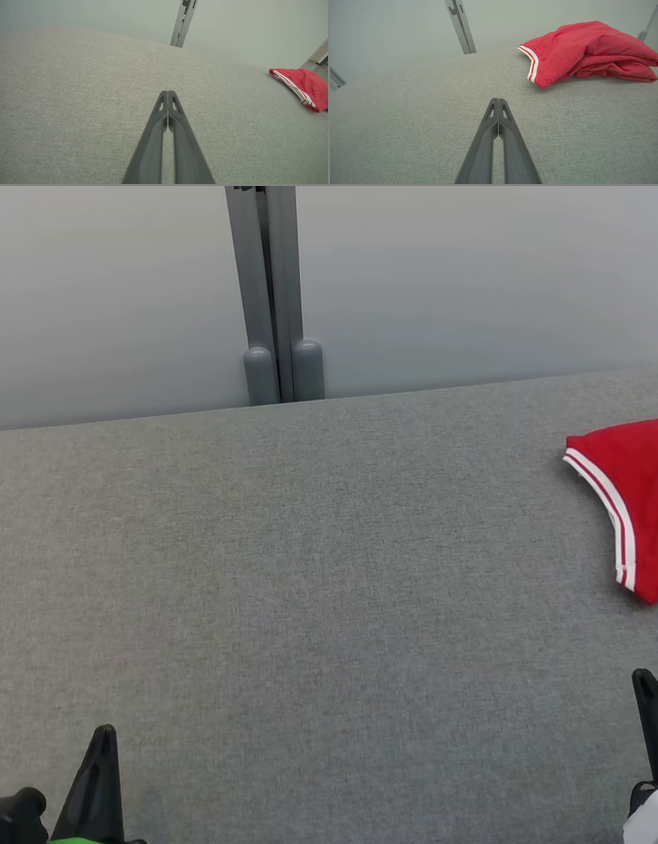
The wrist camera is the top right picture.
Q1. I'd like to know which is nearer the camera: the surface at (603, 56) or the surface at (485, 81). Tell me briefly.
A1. the surface at (603, 56)

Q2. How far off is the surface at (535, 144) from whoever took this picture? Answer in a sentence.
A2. The depth is 6.2 in.

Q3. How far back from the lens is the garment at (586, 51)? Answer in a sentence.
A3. It's roughly 7.5 in from the lens.

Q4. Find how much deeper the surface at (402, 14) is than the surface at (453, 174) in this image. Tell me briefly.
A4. Looks like 18.3 in.

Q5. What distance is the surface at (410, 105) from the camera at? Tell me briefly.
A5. Looks like 10.0 in.

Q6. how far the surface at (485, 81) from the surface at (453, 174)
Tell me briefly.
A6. About 6.8 in apart.

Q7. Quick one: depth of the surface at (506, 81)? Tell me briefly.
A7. Around 10.0 in.

